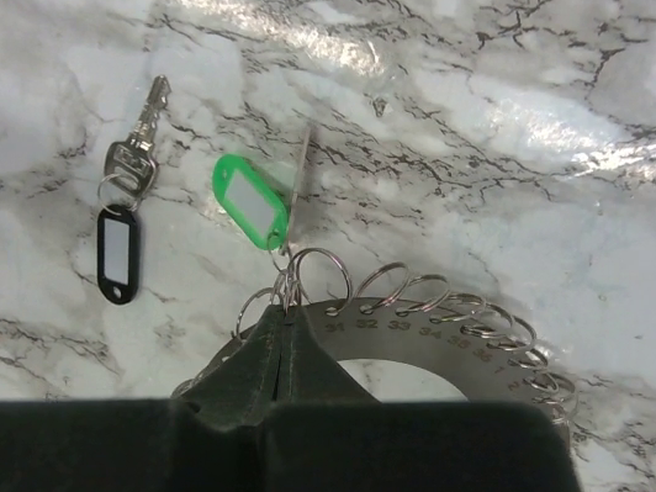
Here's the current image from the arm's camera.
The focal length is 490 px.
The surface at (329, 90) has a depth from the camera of 189 mm.
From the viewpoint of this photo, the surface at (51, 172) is 219 mm away.
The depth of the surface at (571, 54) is 172 mm.
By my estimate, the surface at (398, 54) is 181 mm from the camera.
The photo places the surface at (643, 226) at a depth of 181 mm.
